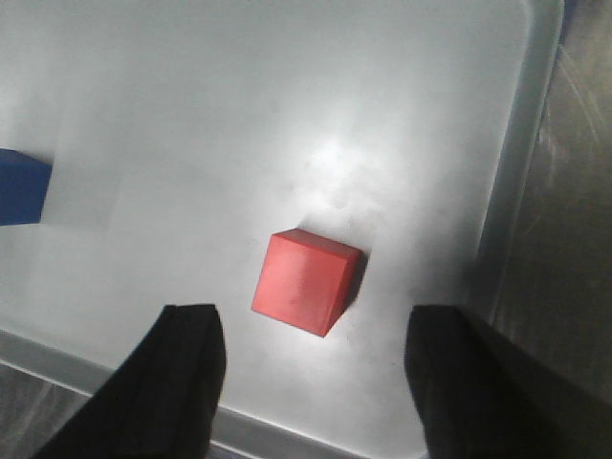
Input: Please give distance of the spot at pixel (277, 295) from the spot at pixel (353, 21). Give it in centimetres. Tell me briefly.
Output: Best guess: 12.8 cm.
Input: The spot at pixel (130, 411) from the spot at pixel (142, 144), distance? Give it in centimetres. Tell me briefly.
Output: Around 19.9 cm.
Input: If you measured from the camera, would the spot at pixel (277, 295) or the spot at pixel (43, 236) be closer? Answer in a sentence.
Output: That's the spot at pixel (277, 295).
